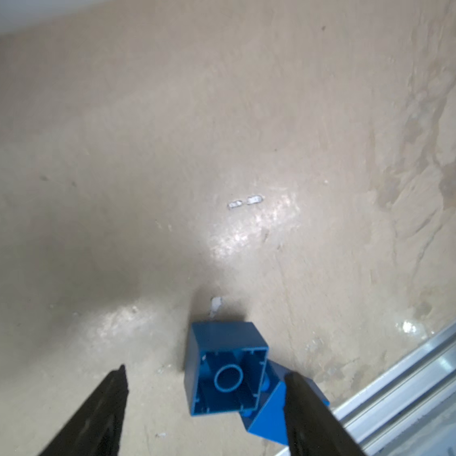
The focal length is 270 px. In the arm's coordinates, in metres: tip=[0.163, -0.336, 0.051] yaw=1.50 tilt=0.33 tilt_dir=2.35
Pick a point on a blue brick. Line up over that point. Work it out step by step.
Blue brick: at (226, 357)
Going straight down, the gripper lands at: (189, 348)
Error right in the image ≈ 0.015 m
Error up in the image ≈ -0.005 m
Image right, in the arm's axes = (cos(yaw), sin(yaw)) = (cos(1.50), sin(1.50)) = (0.071, 0.997)
Image up, in the arm's axes = (-sin(yaw), cos(yaw)) = (-0.997, 0.071)
Move = error right * image right + error up * image up = 0.015 * (0.071, 0.997) + (-0.005) * (-0.997, 0.071) = (0.006, 0.015) m
Goal = tip + move = (0.163, -0.336) + (0.006, 0.015) = (0.169, -0.321) m
Distance to move = sqrt(0.006^2 + 0.015^2) = 0.016 m
Lined up before moving (within 0.02 m)? 0.016 < 0.02, so yes
